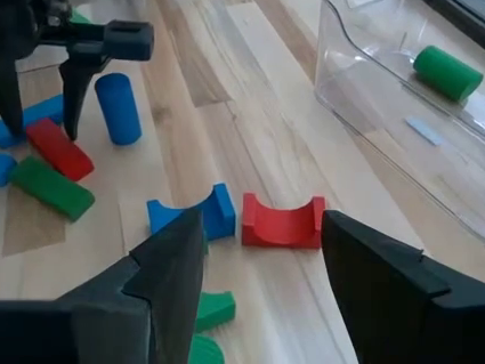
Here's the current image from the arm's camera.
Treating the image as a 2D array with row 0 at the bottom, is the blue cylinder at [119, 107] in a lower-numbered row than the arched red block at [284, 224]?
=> no
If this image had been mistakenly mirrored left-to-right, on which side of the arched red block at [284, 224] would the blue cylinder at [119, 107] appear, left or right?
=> right
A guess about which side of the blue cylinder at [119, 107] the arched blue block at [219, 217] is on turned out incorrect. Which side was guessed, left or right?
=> left
